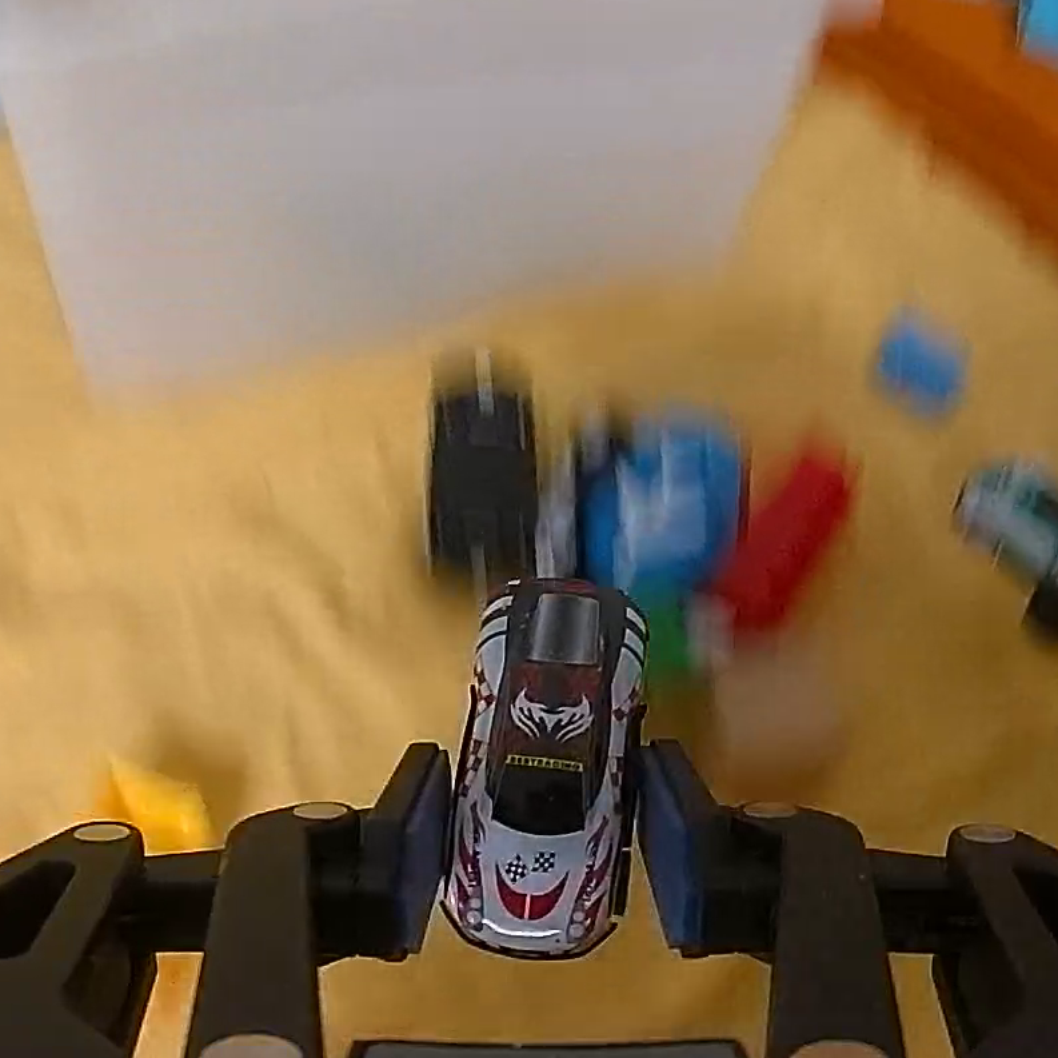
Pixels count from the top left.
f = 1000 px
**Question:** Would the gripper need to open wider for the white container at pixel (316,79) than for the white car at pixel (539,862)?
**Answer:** Yes.

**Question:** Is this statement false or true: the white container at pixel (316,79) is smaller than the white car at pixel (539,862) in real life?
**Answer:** False.

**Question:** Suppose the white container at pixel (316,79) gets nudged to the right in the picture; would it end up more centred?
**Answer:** Yes.

